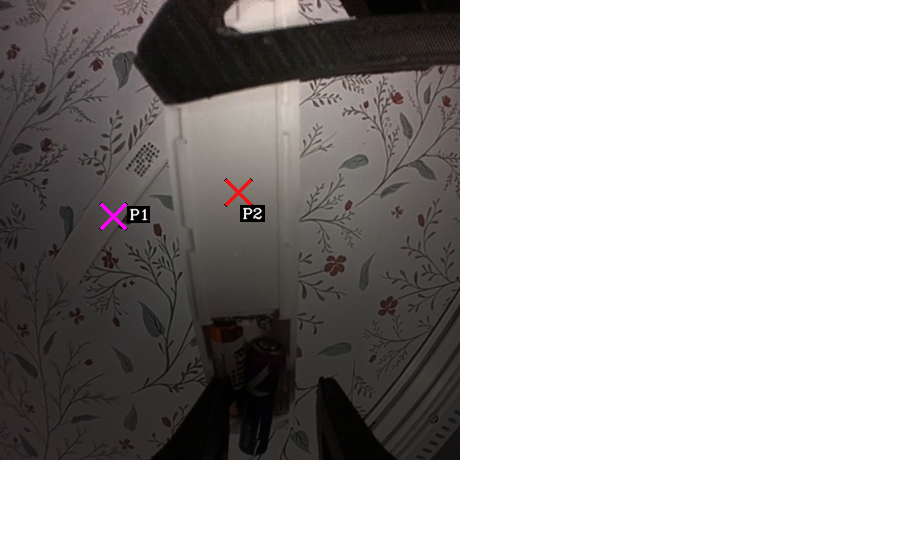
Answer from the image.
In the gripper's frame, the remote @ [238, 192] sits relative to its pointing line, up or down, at 0.064 m up.
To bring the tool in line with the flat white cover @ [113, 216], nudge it left.
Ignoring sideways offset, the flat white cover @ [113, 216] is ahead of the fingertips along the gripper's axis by 0.148 m.
